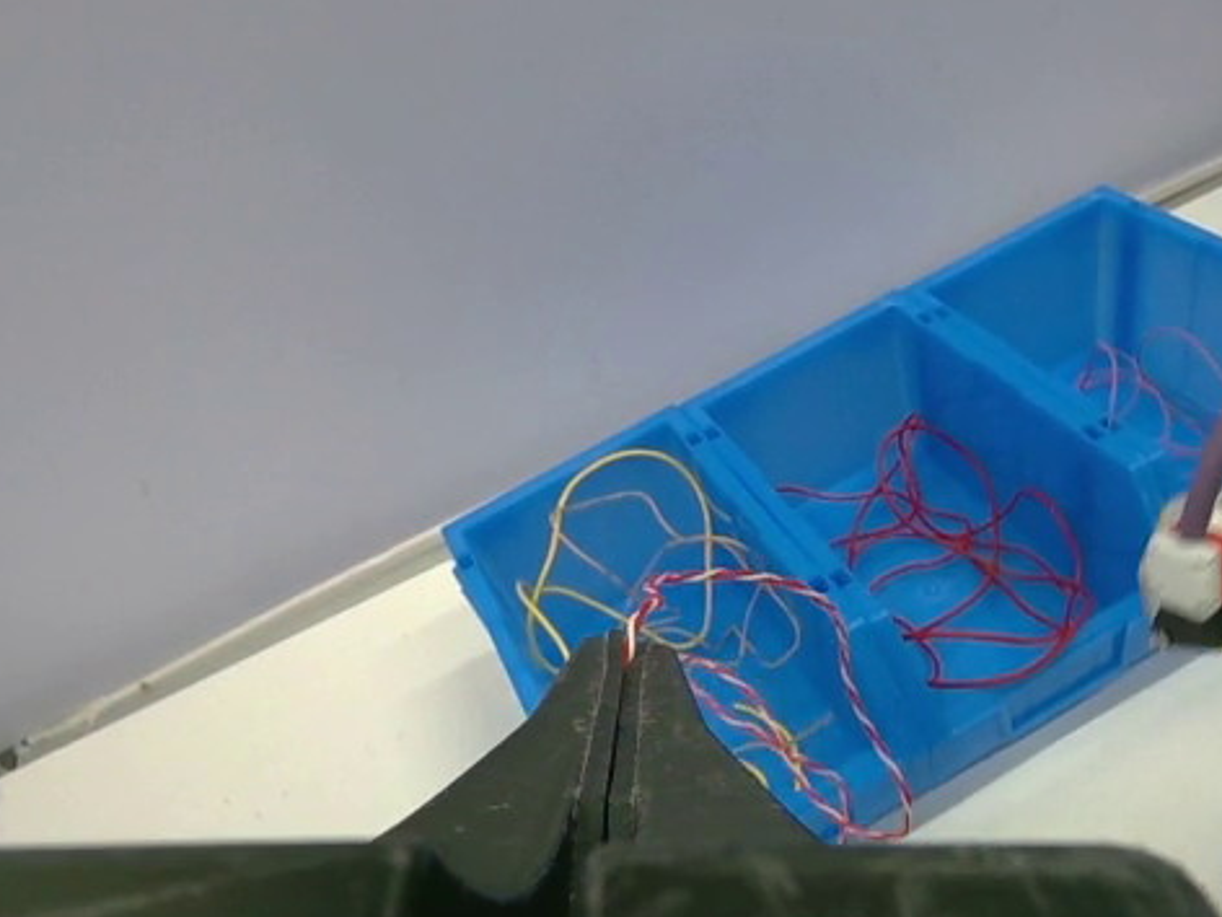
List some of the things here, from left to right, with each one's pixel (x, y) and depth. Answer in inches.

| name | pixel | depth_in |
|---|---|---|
| blue plastic bin | [625, 524] | 23.3 |
| blue plastic bin | [814, 413] | 24.1 |

